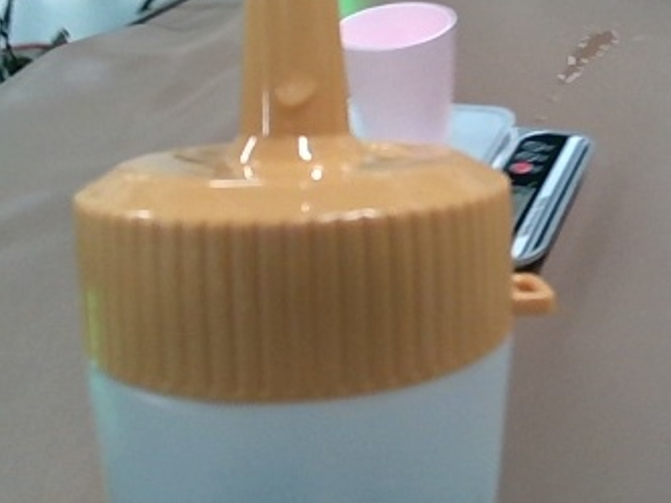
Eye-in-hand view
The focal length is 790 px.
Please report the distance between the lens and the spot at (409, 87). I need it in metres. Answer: 0.463 m
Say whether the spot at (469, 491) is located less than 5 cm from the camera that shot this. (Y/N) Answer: N
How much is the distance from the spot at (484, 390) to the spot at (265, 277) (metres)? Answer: 0.034 m
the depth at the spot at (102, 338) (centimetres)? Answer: 8.3 cm
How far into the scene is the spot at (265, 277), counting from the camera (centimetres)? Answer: 7.5 cm
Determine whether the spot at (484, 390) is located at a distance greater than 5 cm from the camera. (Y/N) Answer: Y
